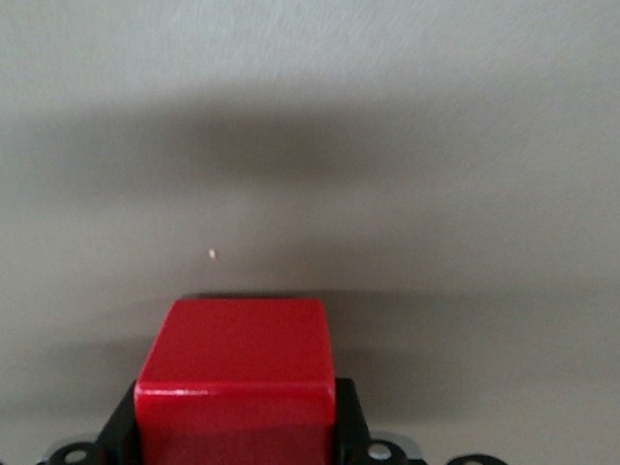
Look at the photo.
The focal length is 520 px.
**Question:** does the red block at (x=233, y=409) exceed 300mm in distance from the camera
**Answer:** no

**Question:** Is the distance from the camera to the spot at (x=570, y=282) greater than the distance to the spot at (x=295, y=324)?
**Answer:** yes

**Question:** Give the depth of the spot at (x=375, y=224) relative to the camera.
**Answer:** about 169mm

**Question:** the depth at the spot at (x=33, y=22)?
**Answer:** about 144mm

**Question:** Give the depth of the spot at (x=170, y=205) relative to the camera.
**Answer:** about 164mm

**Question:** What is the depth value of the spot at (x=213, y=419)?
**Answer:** about 127mm

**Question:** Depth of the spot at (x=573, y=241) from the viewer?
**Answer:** about 174mm

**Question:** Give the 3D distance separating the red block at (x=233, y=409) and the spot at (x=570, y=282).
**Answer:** about 119mm

